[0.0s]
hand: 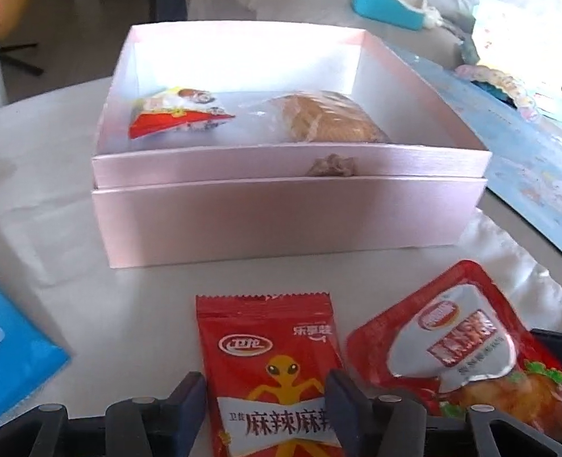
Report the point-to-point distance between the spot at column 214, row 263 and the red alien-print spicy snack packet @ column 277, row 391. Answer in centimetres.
8.9
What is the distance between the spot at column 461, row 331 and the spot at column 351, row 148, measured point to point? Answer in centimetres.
9.6
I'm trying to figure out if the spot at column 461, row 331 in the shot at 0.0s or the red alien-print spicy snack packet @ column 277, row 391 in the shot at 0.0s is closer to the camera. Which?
red alien-print spicy snack packet @ column 277, row 391 in the shot at 0.0s
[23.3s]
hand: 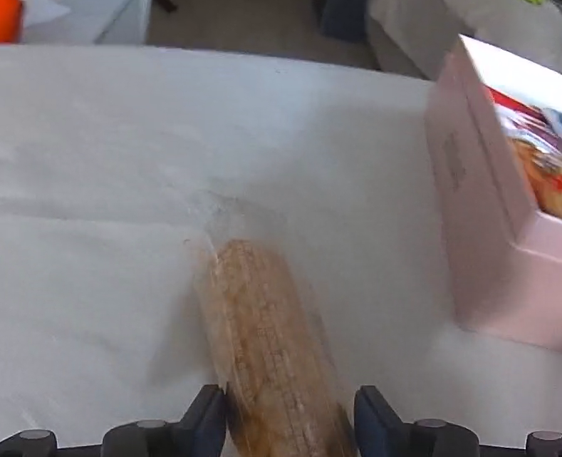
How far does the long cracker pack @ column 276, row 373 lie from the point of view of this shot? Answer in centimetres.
13.8
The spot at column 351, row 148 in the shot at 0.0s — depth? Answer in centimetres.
18.6
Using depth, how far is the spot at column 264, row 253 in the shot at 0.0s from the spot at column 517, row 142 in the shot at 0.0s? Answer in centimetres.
49.4
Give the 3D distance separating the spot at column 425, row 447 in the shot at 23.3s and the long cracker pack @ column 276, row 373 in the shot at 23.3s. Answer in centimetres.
5.6
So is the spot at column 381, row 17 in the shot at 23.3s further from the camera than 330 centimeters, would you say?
nope
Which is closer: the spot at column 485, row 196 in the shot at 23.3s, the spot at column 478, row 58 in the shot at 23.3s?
spot at column 485, row 196 in the shot at 23.3s
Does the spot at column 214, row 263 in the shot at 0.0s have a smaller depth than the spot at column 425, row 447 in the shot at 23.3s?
nope
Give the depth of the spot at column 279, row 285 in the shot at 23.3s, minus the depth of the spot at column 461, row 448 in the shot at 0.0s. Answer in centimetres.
8.6
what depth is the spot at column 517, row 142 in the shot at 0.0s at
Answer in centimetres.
53.7
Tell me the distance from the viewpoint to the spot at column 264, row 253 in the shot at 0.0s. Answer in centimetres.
21.7
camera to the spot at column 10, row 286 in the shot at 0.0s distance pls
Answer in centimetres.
18.7
